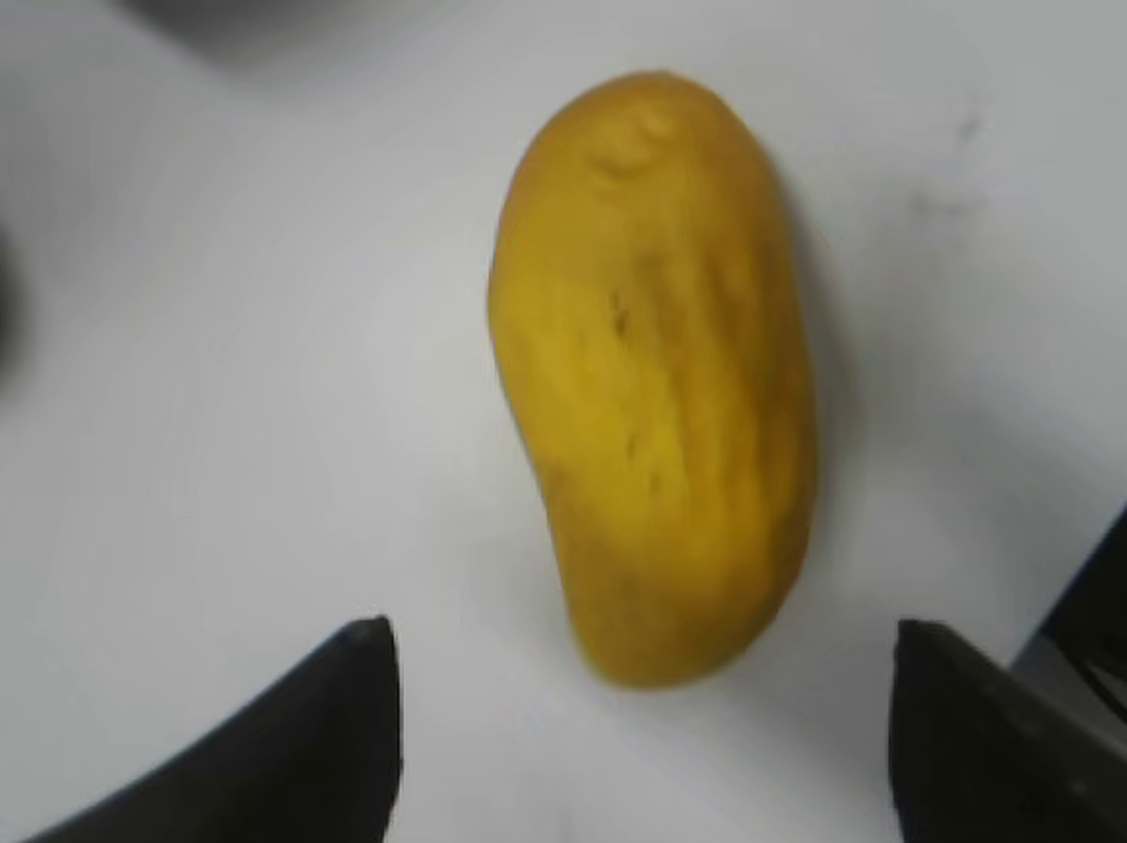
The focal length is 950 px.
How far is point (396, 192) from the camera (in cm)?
21.1
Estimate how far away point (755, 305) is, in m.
0.162
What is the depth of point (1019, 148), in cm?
20.1
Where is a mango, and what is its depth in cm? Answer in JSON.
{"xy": [658, 371], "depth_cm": 15.8}
